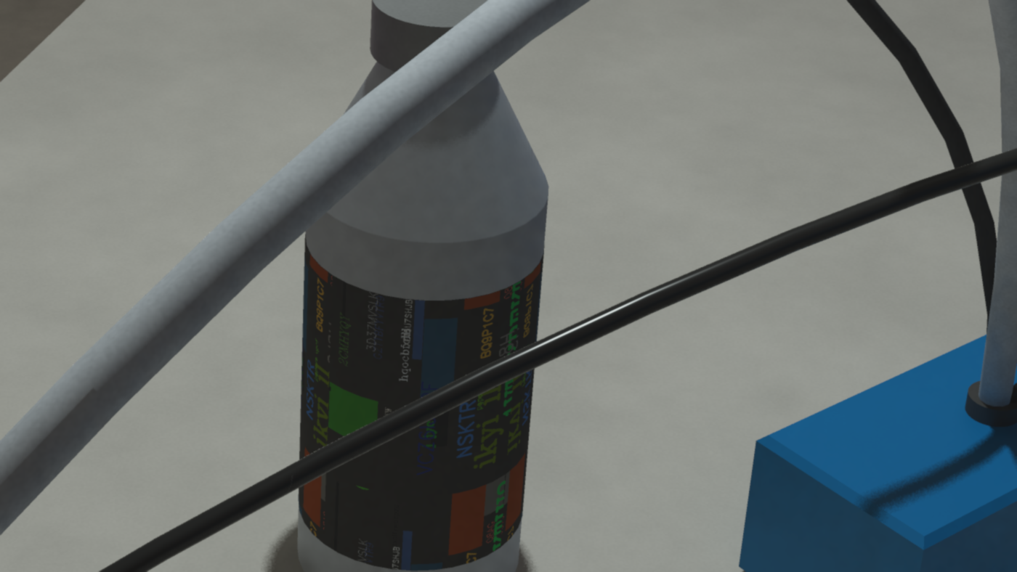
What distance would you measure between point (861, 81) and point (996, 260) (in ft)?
1.02

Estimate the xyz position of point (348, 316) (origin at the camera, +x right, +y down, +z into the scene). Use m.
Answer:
(-0.037, 0.007, 0.582)

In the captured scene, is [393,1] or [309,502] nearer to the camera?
[393,1]

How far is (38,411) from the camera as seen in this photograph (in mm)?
316

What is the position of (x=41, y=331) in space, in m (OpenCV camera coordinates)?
(-0.135, 0.013, 0.725)

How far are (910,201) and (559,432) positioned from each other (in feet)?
0.84

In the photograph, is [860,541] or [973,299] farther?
[973,299]

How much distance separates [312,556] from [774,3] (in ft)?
1.33

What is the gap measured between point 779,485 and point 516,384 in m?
0.07

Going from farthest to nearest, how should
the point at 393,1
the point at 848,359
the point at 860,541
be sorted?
the point at 848,359
the point at 860,541
the point at 393,1

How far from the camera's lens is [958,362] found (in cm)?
66.0

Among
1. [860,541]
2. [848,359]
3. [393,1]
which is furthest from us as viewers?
[848,359]

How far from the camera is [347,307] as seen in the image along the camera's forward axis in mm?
581

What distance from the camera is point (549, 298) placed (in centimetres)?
75.9

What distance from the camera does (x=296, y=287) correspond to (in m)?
0.76

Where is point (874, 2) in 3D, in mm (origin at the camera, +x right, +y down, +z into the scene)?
(81, -63, 554)

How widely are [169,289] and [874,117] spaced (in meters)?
0.59

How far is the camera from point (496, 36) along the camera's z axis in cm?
34.7

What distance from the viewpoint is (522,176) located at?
57.8cm

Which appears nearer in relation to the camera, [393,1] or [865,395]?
[393,1]

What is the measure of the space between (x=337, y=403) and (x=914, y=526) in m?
0.14

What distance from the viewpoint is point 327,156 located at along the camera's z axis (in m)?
0.33

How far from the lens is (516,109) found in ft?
2.85
